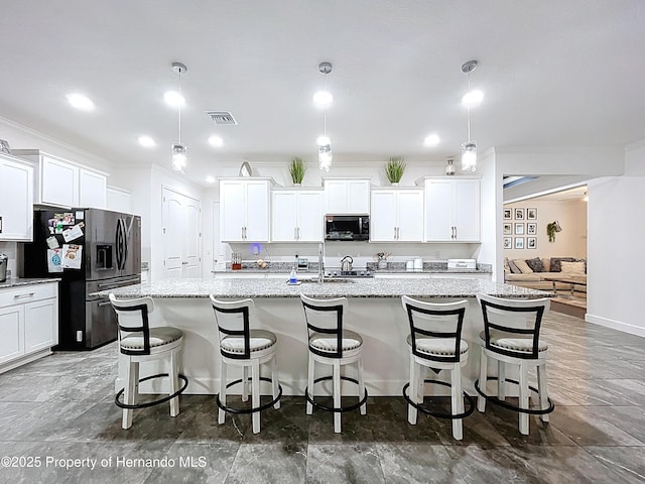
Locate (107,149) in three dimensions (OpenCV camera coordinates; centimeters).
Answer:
(-327, -140, 457)

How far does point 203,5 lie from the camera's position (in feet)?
6.00

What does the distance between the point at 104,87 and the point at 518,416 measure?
175 inches

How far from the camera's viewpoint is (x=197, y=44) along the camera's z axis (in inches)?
86.1

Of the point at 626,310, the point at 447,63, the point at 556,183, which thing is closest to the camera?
the point at 447,63

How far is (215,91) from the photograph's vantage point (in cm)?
286

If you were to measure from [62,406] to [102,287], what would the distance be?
1.75m

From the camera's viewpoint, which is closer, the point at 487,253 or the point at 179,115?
the point at 179,115

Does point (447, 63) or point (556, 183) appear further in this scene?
point (556, 183)

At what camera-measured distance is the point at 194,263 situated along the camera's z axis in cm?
697

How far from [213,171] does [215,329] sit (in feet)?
13.6

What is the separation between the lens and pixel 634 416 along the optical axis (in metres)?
2.25

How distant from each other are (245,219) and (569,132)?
4709 millimetres

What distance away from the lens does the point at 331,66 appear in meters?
2.43

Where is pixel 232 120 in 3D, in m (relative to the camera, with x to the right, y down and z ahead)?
(-1.06, -1.43, 3.53)

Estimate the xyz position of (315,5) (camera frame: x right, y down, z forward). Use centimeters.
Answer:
(-4, -144, 183)

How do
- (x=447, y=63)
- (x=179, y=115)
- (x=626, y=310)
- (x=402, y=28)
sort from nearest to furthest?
(x=402, y=28) → (x=447, y=63) → (x=179, y=115) → (x=626, y=310)

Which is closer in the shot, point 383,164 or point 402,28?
point 402,28

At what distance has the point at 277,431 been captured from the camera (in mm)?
2082

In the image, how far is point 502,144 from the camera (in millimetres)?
4375

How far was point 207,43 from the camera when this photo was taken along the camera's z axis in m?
2.18

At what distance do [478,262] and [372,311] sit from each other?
3264 mm

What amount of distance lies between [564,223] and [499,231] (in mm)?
6482
